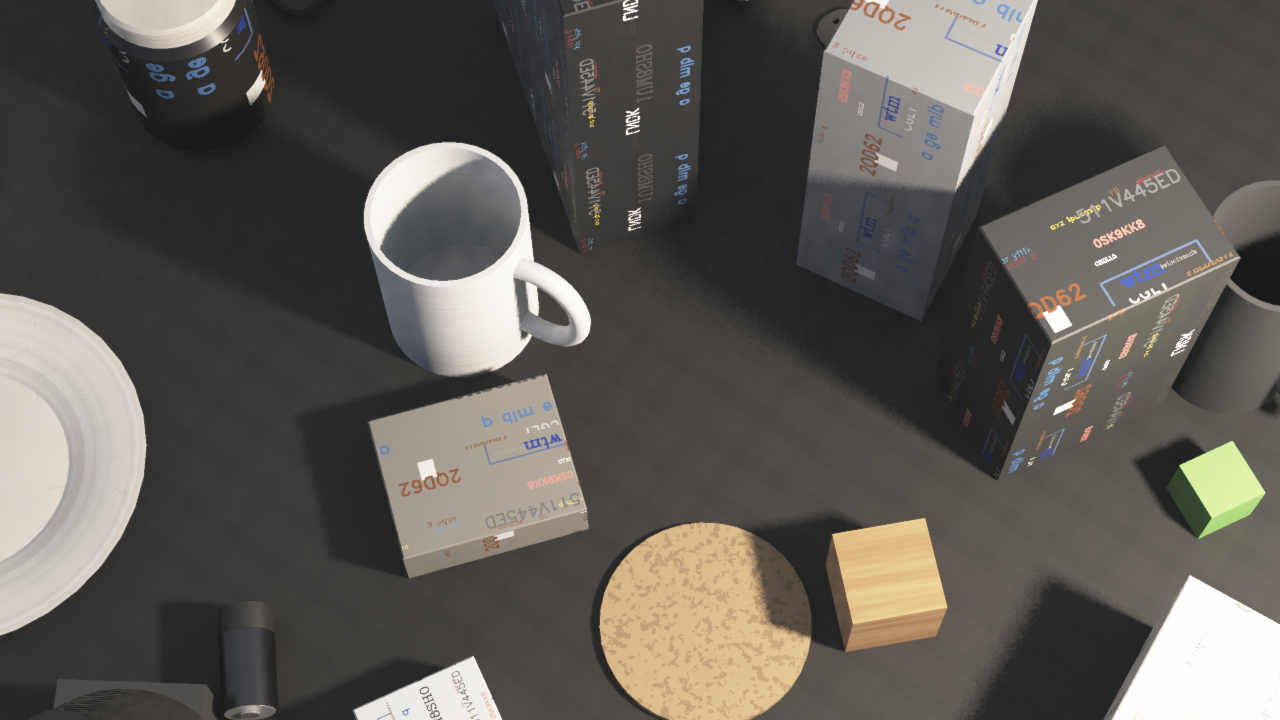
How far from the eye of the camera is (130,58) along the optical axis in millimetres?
1048

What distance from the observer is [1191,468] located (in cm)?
101.9

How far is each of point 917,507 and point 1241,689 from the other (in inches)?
7.27

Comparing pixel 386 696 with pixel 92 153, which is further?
pixel 92 153

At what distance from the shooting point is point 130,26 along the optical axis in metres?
1.028

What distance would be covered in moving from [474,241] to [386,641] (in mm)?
212

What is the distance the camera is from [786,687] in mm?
1003

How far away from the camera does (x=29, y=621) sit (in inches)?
39.65

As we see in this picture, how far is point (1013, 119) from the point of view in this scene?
1.133m

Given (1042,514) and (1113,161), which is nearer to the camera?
(1042,514)

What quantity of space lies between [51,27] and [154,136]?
0.097 meters

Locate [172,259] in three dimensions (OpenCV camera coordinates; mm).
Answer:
(-239, -51, 1102)

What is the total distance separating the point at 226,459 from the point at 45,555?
0.317 feet

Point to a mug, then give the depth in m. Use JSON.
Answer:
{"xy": [457, 237], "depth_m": 1.093}

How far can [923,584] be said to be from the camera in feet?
3.219

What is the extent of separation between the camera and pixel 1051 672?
100.9cm

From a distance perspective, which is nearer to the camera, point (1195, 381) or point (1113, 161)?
point (1195, 381)

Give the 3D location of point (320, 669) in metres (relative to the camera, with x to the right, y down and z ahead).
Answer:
(-0.150, 0.145, 1.012)
